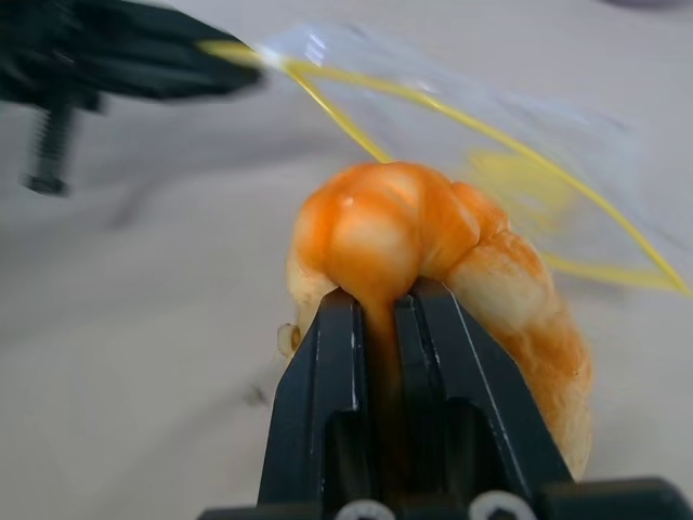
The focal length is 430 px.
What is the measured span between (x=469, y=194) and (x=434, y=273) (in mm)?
28

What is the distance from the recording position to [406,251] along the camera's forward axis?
8.6 centimetres

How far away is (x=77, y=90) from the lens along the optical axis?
0.609ft

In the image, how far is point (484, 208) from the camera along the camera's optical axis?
0.109 metres

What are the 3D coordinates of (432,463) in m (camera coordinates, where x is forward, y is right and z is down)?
(0.064, 0.014, 0.031)

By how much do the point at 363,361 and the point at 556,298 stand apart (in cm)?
6.4

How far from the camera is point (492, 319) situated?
0.095 metres

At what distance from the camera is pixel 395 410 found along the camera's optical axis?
0.069 meters

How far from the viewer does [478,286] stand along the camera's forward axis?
0.096 m

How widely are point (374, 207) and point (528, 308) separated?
1.74 inches

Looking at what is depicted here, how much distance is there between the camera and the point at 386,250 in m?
0.084

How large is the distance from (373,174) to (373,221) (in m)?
0.016

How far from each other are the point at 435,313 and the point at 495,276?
29 mm

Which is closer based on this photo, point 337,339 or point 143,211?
point 337,339

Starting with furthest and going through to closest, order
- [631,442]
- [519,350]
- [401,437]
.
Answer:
[631,442] > [519,350] > [401,437]

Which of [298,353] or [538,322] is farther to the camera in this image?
[538,322]

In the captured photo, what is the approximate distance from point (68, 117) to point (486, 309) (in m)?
0.197

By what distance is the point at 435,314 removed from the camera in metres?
0.075

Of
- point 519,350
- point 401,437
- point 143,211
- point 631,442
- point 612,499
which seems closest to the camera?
point 612,499

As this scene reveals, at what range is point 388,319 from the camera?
3.17 inches

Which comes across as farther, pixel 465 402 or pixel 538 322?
pixel 538 322

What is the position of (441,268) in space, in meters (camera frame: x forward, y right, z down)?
(0.095, 0.023, 0.002)

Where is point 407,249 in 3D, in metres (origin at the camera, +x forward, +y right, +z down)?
(0.087, 0.014, -0.002)
